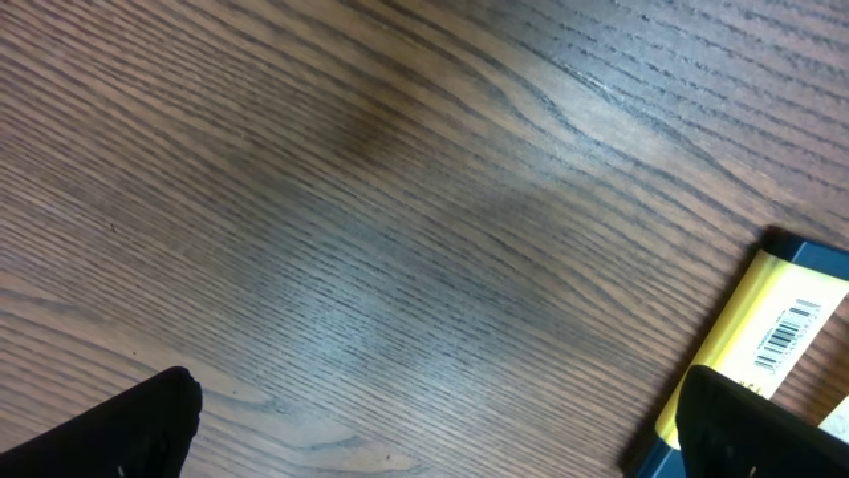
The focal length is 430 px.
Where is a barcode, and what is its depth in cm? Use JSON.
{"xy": [776, 347], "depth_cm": 13.6}
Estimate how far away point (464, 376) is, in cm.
16.9
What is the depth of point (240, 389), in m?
0.182
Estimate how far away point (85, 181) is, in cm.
15.6
